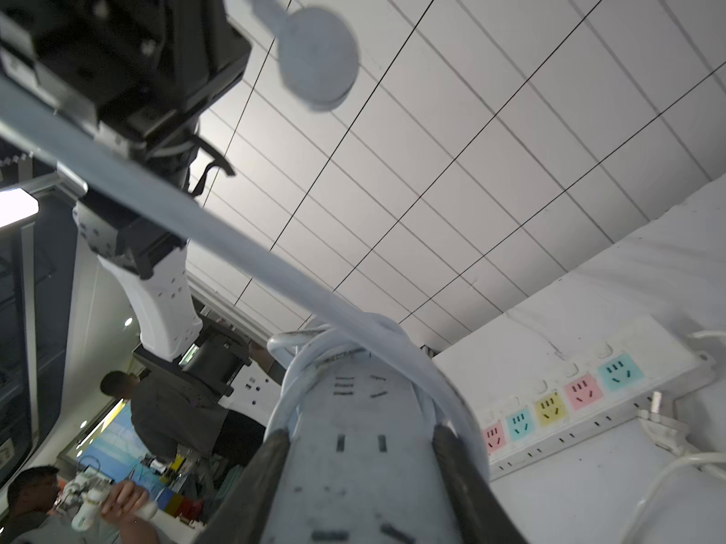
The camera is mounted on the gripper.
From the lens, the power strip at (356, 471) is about 7.6 cm away.
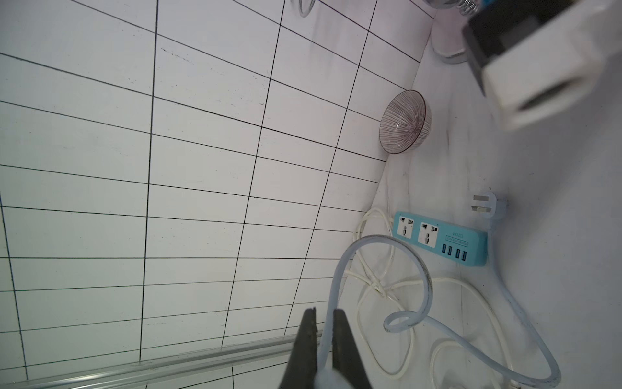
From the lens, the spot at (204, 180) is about 38.9 cm away.
